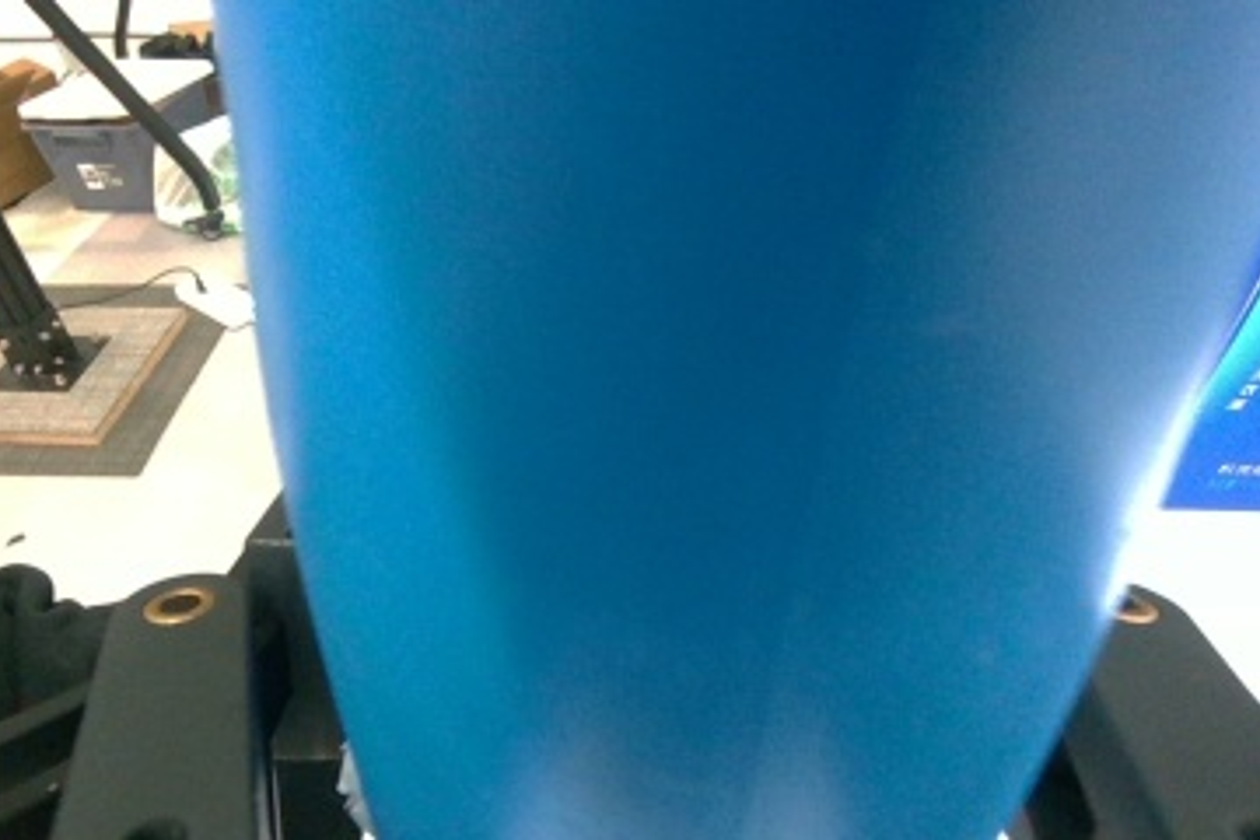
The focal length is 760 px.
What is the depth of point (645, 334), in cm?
4.2
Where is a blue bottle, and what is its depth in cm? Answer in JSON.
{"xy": [701, 404], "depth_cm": 4.3}
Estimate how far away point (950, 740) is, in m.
0.059
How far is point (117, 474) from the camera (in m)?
1.325
